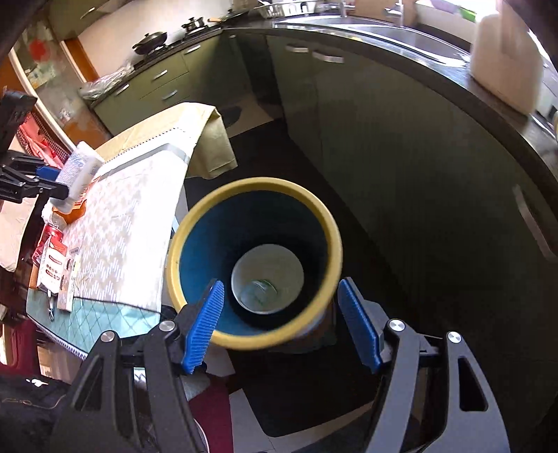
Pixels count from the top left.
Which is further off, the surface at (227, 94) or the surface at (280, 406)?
The surface at (227, 94) is farther.
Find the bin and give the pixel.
(335, 251)
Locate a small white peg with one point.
I can't answer that: there isn't a small white peg in the photo.
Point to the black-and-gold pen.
No black-and-gold pen in view, so I can't say.
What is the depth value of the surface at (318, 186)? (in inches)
41.7 inches from the camera.
